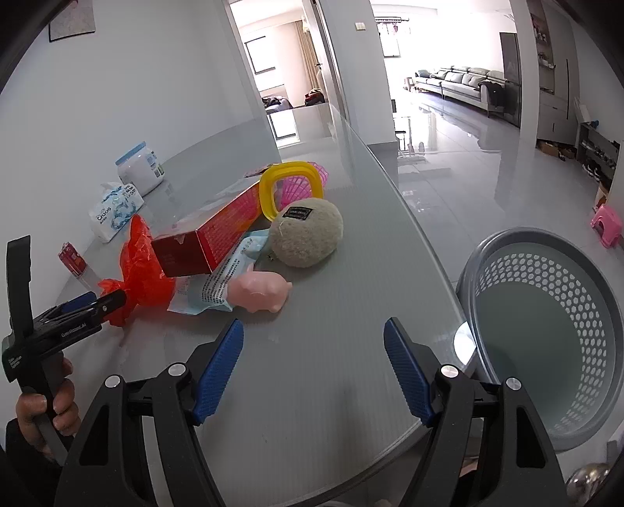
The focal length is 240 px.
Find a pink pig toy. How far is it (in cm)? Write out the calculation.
Pixel: (254, 291)
Endpoints: (229, 281), (285, 300)
Size in the image = √((285 − 229)² + (300 − 281)²) = 59 px
Actual size ≈ 4.8 cm
Distance = focal length × actual size ÷ size in the image = 240 × 4.8 ÷ 59 = 19.5 cm
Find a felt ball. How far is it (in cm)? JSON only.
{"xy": [306, 231], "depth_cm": 20.4}
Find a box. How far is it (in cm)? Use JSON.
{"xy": [195, 243], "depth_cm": 15.3}
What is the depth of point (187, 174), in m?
0.59
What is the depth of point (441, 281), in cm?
18.2
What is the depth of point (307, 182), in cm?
28.0
